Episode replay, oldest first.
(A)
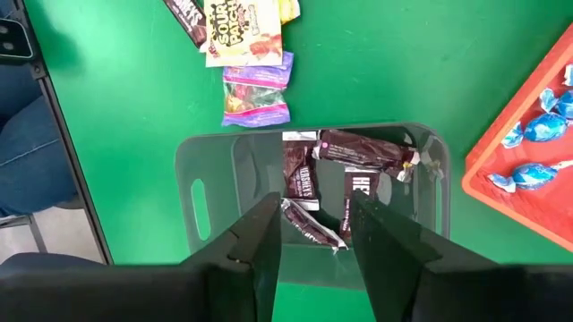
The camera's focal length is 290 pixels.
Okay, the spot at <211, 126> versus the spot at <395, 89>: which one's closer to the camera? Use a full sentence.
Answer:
Of the spot at <211, 126> and the spot at <395, 89>, the one in front from the camera's view is the spot at <395, 89>.
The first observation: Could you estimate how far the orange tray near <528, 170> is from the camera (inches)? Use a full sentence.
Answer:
The distance from the camera to the orange tray near <528, 170> is 8.5 inches.
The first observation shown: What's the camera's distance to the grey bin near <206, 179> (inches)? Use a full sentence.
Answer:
The distance from the camera to the grey bin near <206, 179> is 10.4 inches.
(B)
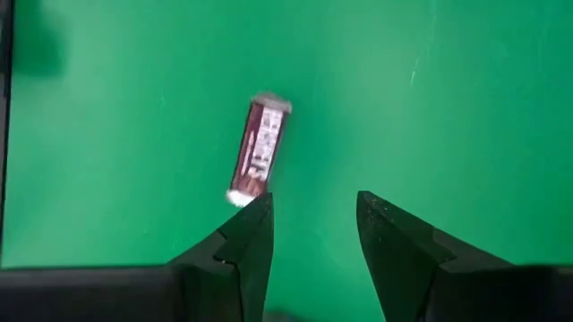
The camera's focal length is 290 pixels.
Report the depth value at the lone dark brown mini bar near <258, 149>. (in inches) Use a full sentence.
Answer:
Looking through the camera, the lone dark brown mini bar near <258, 149> is about 8.5 inches away.
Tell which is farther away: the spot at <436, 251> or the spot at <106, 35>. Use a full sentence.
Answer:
Of the pair the spot at <436, 251> and the spot at <106, 35>, the one farther out is the spot at <106, 35>.
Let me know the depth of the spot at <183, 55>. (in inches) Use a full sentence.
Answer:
The camera is separated from the spot at <183, 55> by 8.5 inches.
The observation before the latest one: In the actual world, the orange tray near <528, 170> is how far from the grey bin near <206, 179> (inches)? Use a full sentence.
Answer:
The orange tray near <528, 170> and the grey bin near <206, 179> are 10.1 inches apart.
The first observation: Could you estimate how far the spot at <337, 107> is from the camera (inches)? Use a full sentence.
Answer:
In camera coordinates, the spot at <337, 107> has a depth of 10.4 inches.
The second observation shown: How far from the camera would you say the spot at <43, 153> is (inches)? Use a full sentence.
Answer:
The camera's distance to the spot at <43, 153> comes out to 9.4 inches.
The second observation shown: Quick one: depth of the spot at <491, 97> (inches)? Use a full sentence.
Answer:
The z-distance from the camera to the spot at <491, 97> is 8.1 inches.
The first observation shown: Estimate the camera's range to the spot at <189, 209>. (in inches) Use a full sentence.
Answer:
The spot at <189, 209> is at a depth of 9.7 inches.
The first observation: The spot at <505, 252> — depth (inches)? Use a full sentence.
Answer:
The distance from the camera to the spot at <505, 252> is 9.8 inches.
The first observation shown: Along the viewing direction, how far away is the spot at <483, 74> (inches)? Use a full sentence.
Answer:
In camera coordinates, the spot at <483, 74> has a depth of 8.9 inches.
